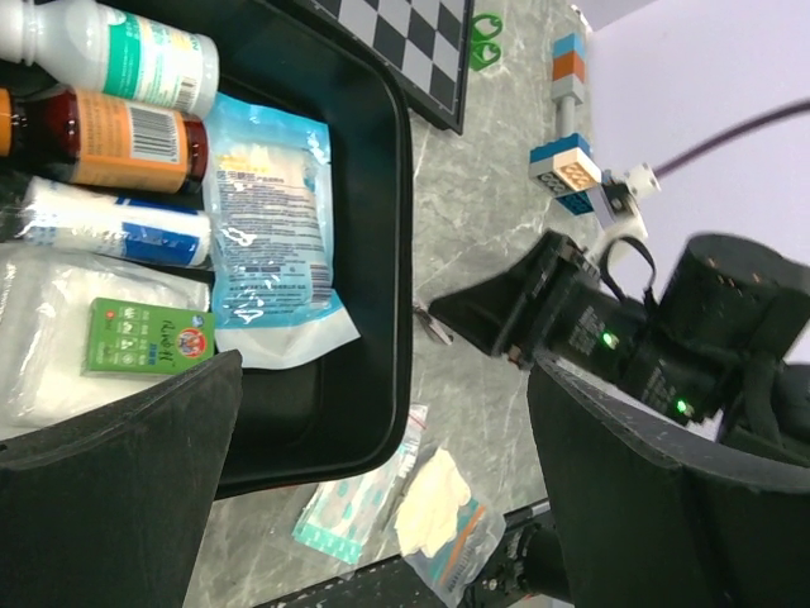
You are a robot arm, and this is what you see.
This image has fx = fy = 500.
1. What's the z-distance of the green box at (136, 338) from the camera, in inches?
9.3 in, roughly.
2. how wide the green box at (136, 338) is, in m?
My estimate is 0.034 m.
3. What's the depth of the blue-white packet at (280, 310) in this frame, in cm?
Somewhere near 30.9 cm.
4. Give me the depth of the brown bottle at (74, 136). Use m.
The camera is 0.219 m from the brown bottle at (74, 136).
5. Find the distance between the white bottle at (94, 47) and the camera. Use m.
Somewhere near 0.228 m.
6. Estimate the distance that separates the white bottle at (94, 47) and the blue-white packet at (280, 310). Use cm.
Somewhere around 16.2 cm.
